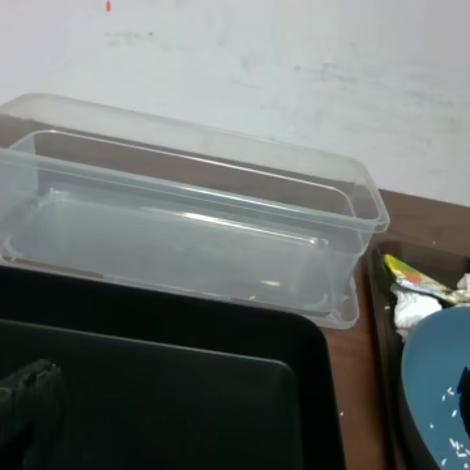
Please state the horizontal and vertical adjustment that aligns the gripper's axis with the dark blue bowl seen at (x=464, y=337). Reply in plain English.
In the gripper frame, pointing the fingers straight at the dark blue bowl seen at (x=464, y=337) calls for a shift of 16.1 cm to the right and 14.9 cm down.

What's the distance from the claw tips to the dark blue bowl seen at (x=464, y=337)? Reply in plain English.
Distance from the claw tips to the dark blue bowl is estimated at 29.5 cm.

